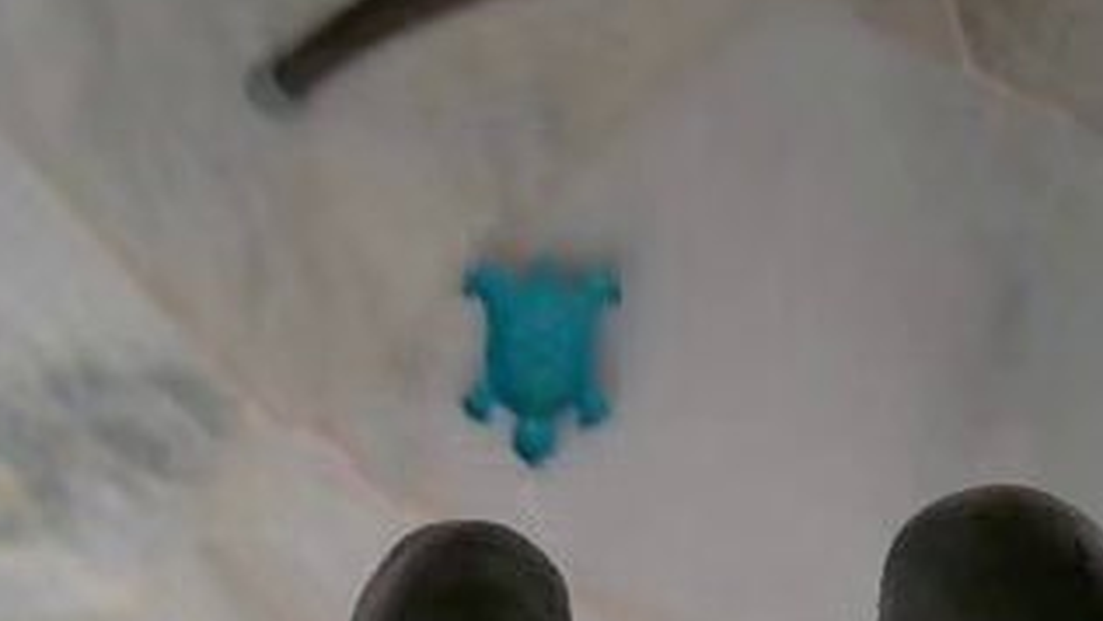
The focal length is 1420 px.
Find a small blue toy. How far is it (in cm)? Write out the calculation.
Pixel: (542, 347)
Endpoints: (541, 256), (541, 465)
Size in pixels = 465 - 256 = 209 px
Real size ≈ 9.7 cm
Distance from the camera = focal length * real size / size in pixels = 1420 * 9.7 / 209 = 65.9 cm
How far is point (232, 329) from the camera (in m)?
0.66
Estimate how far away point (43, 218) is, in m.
0.67
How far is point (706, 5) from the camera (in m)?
0.65
